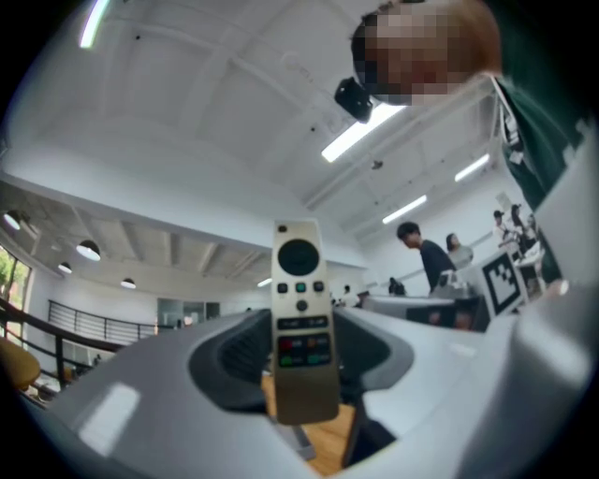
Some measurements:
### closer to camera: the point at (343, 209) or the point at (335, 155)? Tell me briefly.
The closer one is the point at (335, 155).

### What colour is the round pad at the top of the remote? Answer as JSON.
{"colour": "black"}

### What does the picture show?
A fisheye view of a gripper holding a remote control in a bright room with a white ceiling, with several people in the background.

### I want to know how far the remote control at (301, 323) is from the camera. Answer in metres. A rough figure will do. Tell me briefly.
Roughly 0.1 metres.

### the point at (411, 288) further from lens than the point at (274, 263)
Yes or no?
yes

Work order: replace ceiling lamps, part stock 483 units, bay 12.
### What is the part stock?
The part stock is 483 units.

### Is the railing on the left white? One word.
Black

